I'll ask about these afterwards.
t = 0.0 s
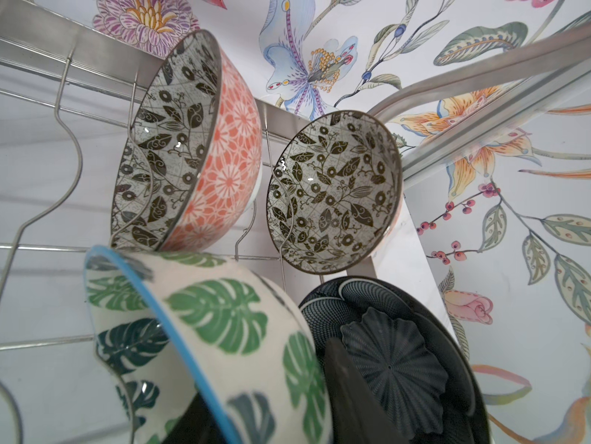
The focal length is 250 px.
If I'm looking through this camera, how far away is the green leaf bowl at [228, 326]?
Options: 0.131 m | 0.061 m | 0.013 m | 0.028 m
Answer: 0.061 m
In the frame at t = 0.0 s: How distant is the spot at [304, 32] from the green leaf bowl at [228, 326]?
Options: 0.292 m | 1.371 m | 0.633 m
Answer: 0.292 m
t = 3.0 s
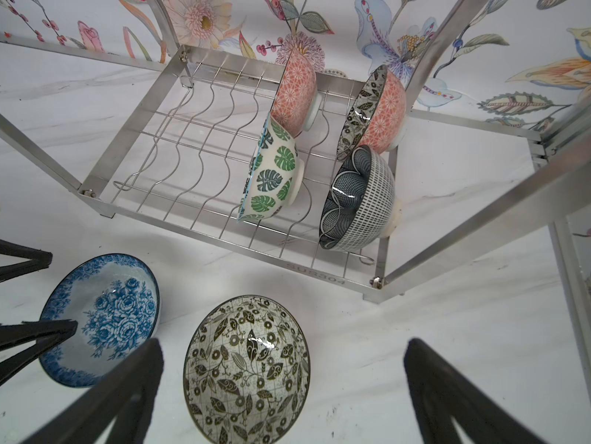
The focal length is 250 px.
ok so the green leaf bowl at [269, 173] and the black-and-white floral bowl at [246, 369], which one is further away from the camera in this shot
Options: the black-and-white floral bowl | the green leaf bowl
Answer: the black-and-white floral bowl
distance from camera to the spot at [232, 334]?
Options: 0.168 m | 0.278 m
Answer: 0.278 m
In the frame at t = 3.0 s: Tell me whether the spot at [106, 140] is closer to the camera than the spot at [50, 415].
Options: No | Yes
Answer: No
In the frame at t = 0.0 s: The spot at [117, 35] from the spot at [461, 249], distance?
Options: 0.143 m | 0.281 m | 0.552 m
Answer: 0.552 m
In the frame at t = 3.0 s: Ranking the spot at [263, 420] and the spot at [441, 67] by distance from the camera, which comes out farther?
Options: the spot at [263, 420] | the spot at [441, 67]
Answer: the spot at [441, 67]
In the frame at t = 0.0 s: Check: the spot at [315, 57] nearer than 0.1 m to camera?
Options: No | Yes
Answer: No
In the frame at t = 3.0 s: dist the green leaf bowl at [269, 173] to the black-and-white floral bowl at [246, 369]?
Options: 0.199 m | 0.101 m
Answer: 0.199 m
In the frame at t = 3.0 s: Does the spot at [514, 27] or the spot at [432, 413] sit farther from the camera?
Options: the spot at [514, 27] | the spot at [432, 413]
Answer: the spot at [514, 27]
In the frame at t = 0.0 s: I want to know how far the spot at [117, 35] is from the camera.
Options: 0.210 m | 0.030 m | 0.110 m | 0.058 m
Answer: 0.210 m
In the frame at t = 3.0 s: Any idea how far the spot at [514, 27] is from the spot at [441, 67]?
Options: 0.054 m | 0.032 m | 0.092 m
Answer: 0.092 m
